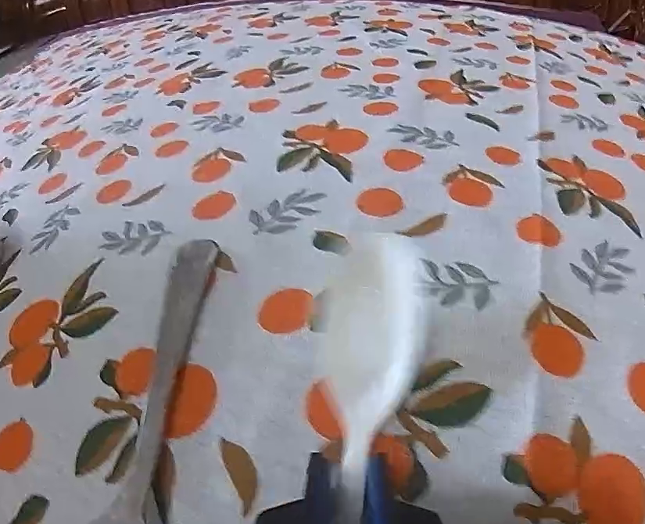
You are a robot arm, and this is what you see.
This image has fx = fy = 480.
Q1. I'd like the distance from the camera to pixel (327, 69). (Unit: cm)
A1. 34.4 centimeters from the camera.

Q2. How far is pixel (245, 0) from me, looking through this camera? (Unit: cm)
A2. 109.5 centimeters.

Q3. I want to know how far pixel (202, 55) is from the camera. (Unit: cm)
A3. 41.4 centimeters from the camera.

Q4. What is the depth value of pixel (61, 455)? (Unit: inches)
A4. Looks like 5.3 inches.

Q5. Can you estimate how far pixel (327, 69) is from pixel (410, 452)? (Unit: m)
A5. Somewhere around 0.296 meters.

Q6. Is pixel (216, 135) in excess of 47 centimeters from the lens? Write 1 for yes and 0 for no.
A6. 0

